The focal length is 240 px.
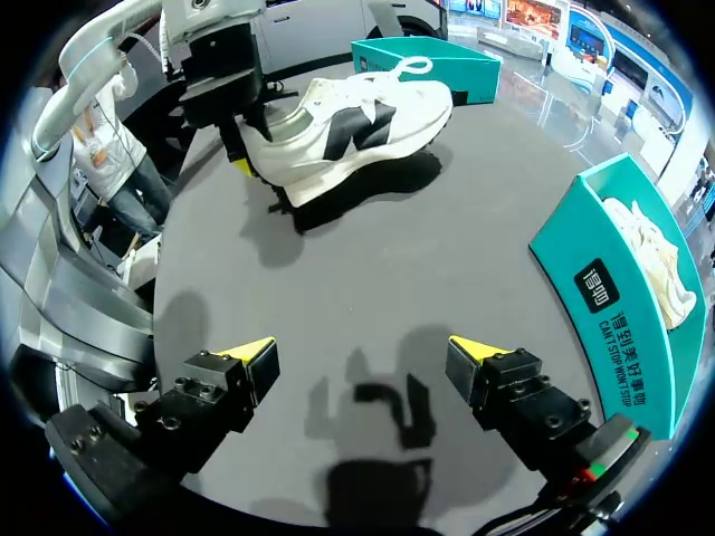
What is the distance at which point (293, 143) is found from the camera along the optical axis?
0.786 ft

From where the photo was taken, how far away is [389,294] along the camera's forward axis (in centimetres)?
27.6

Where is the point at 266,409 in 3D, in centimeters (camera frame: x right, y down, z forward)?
(-11.3, 17.9, 22.0)

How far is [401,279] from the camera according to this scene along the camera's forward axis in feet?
0.931

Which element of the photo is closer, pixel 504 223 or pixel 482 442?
pixel 482 442

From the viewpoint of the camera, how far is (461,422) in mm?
192

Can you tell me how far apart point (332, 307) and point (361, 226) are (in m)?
0.121

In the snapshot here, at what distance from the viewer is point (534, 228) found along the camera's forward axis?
29.4 centimetres

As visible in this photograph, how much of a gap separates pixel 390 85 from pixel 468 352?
314mm

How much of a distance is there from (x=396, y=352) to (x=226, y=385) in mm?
208

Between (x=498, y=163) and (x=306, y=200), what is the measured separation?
35.1 cm

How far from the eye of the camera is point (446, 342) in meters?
0.240

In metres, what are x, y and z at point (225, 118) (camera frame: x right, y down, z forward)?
(-0.110, -0.111, 0.143)

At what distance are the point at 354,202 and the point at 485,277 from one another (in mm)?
215

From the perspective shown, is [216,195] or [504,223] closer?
[504,223]

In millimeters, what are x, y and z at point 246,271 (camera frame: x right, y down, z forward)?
(-168, 22, 314)

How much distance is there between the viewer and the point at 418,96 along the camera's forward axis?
0.252 meters

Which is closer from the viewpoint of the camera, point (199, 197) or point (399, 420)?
point (399, 420)

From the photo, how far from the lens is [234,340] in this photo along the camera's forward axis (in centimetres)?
26.6

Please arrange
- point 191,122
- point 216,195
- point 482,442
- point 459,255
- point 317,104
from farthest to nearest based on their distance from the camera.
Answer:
1. point 216,195
2. point 459,255
3. point 317,104
4. point 482,442
5. point 191,122

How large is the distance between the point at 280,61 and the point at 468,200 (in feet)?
8.274

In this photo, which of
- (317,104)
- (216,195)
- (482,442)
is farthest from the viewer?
(216,195)

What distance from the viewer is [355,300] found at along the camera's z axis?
27.7cm
